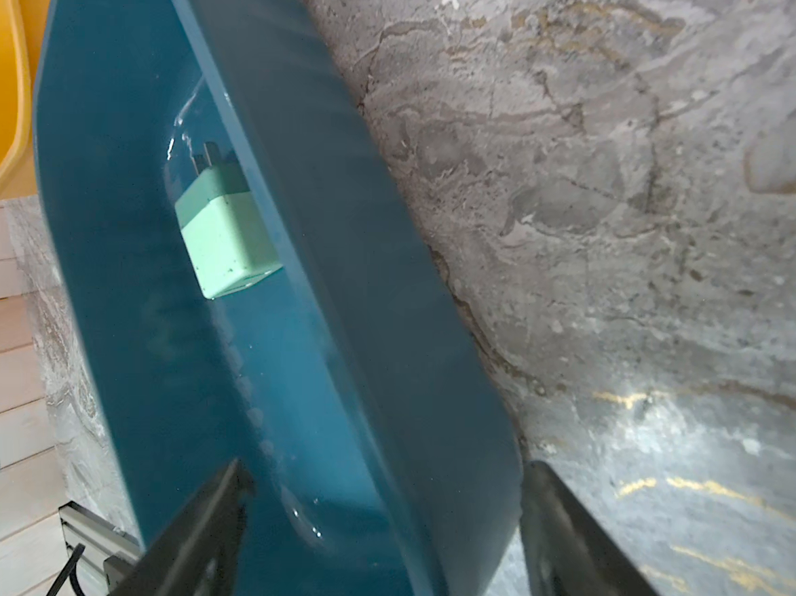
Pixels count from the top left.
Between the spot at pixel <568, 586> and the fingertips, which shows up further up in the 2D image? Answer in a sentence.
The fingertips are further up in the 2D image.
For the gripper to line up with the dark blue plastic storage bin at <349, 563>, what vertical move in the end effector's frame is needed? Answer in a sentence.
In the wrist camera image, the vertical offset of the dark blue plastic storage bin at <349, 563> from the gripper's pointing line is 0.122 meters down.
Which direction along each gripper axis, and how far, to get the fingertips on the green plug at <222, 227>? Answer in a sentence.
For the jaws to reach the green plug at <222, 227>, they need to travel 0.069 meters left, 0.006 meters up and 0.105 meters forward.
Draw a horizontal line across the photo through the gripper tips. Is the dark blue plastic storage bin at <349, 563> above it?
No.
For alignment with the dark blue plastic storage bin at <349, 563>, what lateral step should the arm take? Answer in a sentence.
Taken left-right from the claw, the dark blue plastic storage bin at <349, 563> is located 0.018 meters left.
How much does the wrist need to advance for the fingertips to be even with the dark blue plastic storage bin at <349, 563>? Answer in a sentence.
Along the tool axis, the dark blue plastic storage bin at <349, 563> sits beyond the tool tip by 0.055 meters.
